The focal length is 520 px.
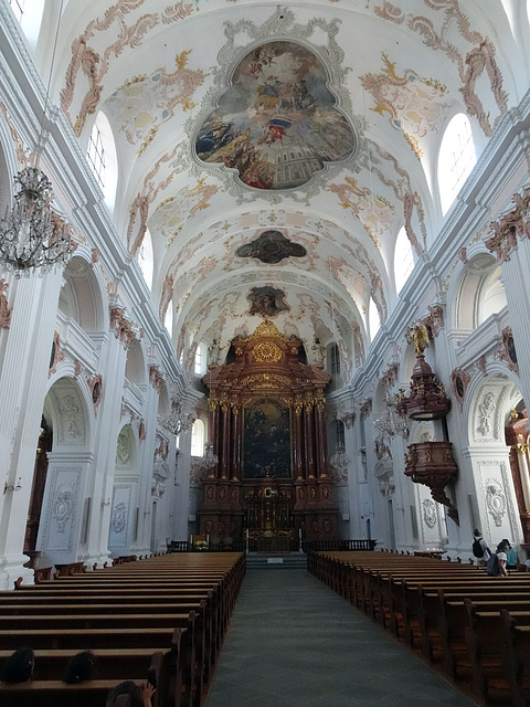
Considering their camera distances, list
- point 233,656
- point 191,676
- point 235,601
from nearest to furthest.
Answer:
point 191,676
point 233,656
point 235,601

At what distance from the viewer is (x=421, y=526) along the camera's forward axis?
55.0 ft

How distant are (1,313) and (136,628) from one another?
612 centimetres

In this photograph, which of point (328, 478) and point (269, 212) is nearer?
point (269, 212)

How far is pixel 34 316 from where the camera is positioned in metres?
9.34

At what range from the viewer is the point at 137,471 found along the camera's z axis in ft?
55.4

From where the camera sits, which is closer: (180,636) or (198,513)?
(180,636)

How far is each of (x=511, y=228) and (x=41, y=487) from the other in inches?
647

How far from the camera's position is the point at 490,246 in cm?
1100

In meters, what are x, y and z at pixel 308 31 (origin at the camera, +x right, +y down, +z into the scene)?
(1.09, -8.07, 12.95)

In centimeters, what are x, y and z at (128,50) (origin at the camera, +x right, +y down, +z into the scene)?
(-319, -709, 1208)

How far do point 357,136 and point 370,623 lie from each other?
13403 millimetres

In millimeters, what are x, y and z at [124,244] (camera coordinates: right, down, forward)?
(-3957, -3057, 14516)

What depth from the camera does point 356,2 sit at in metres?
12.1

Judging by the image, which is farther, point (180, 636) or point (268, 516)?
point (268, 516)

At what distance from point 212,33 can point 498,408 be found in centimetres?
1180

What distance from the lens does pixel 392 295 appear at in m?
19.0

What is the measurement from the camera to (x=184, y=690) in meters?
4.06

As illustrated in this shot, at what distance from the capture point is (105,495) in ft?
43.2

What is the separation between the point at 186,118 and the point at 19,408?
391 inches

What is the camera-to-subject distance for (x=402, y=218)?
17.5 m

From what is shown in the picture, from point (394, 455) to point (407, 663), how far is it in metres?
13.7

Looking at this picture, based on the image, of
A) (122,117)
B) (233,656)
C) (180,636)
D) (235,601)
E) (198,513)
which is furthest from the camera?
(198,513)
